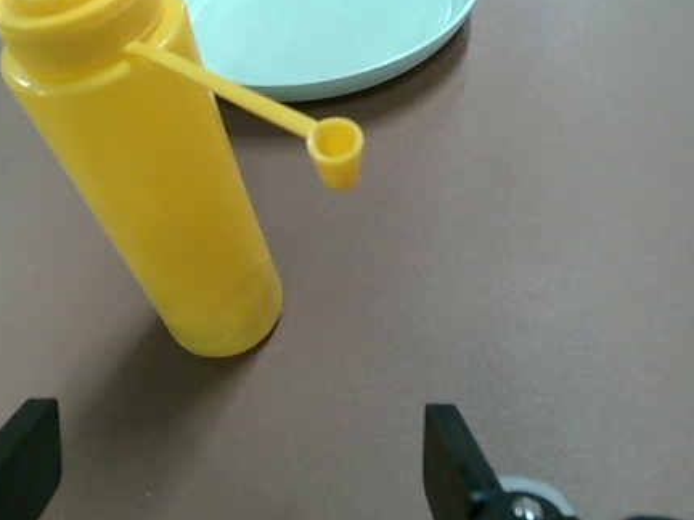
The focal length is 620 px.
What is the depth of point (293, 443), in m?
0.212
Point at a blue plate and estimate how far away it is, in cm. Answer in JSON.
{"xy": [318, 2], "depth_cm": 38.4}
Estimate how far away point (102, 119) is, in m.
0.143
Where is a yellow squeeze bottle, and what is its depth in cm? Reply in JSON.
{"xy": [93, 31], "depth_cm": 13.1}
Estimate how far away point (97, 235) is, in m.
0.291
